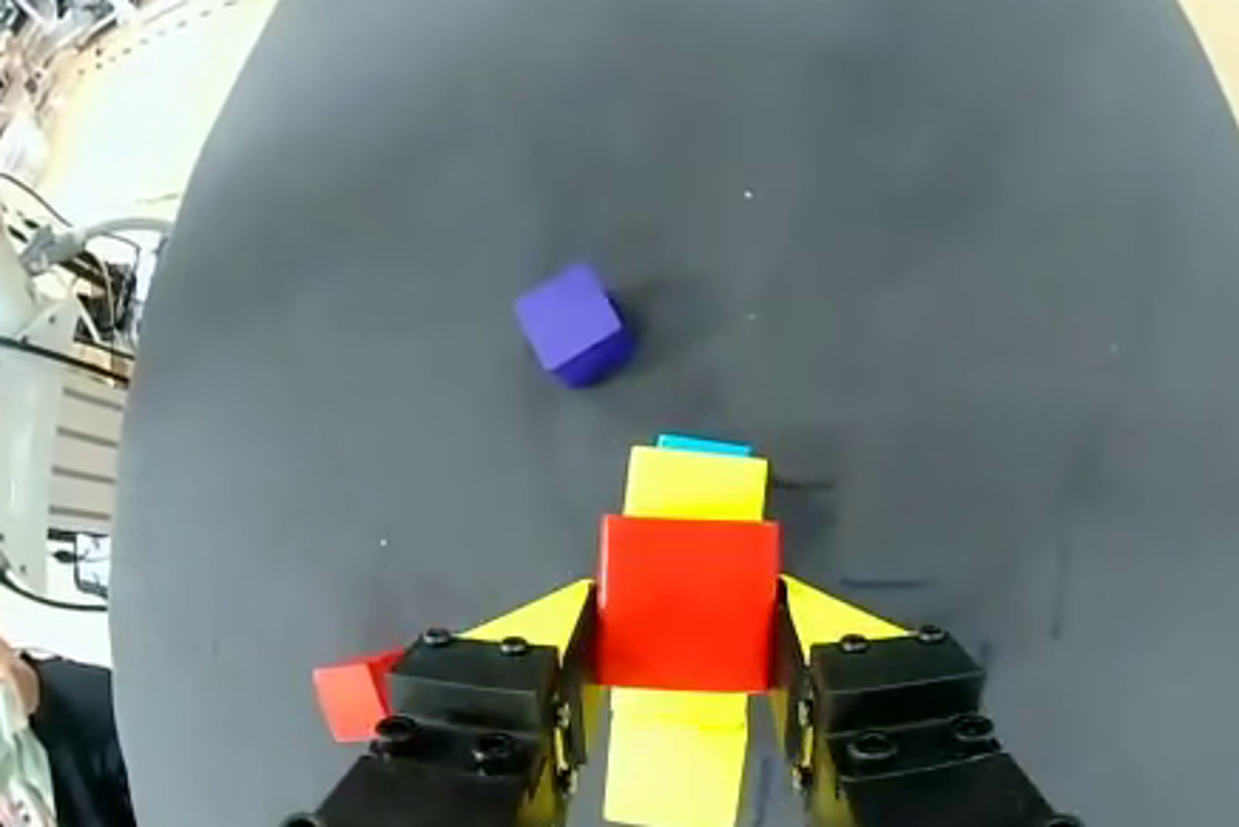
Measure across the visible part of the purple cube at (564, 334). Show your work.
Physical size ≈ 3.1 cm
Edge pixels: (534, 352), (613, 307)
Size in pixels = √((613 - 534)² + (352 - 307)²) = 91 px
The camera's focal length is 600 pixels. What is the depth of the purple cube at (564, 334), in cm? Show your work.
Depth = focal length · physical size / size in pixels = 600 · 3.1 / 91 = 20.4 cm
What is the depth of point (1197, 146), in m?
0.244
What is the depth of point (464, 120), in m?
0.260
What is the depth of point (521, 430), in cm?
22.2
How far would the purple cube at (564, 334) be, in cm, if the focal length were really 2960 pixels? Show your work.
Depth = focal length · physical size / size in pixels = 2960 · 3.1 / 91 = 100.8 cm
